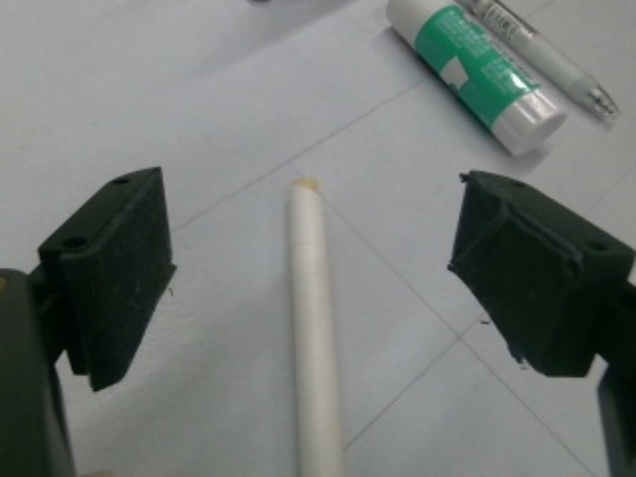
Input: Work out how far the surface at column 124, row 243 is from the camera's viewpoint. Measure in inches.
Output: 3.2 inches
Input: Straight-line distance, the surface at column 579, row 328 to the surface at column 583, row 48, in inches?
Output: 8.4 inches
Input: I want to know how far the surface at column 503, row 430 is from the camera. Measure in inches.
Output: 5.4 inches
